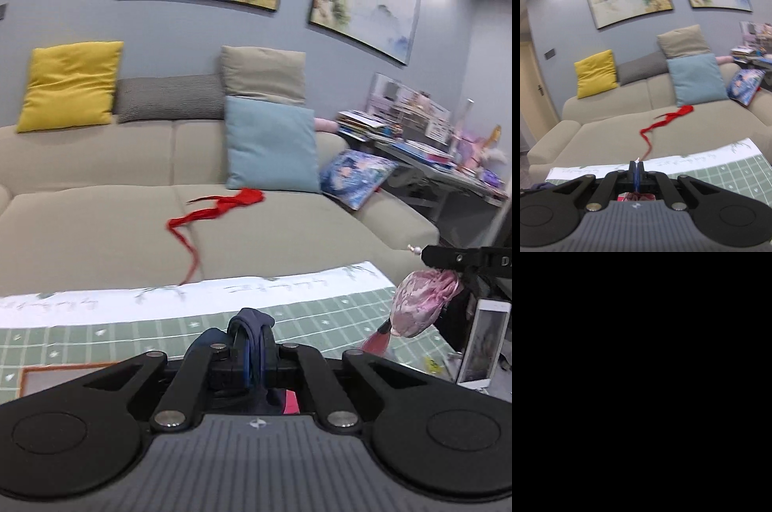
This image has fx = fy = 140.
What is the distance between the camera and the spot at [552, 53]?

130.7 centimetres

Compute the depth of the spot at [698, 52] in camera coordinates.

115.3 centimetres

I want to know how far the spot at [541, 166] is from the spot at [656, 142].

89.3 centimetres

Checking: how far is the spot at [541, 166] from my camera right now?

87.4 centimetres

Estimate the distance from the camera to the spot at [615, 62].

136.1 centimetres

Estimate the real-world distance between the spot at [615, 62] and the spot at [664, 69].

51.5 centimetres

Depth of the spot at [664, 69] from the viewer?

123.7 centimetres

